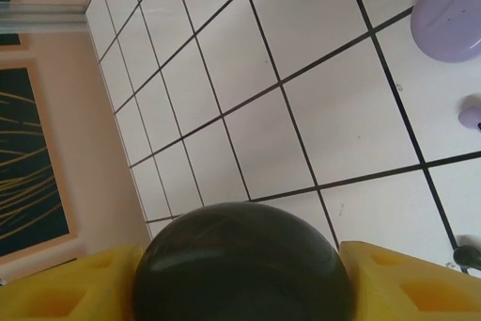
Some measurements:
Along the gripper's pointing direction, the lilac case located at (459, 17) lies ahead of the fingertips by 14.1 cm.
From the hand's current position, the lilac case is to the right.
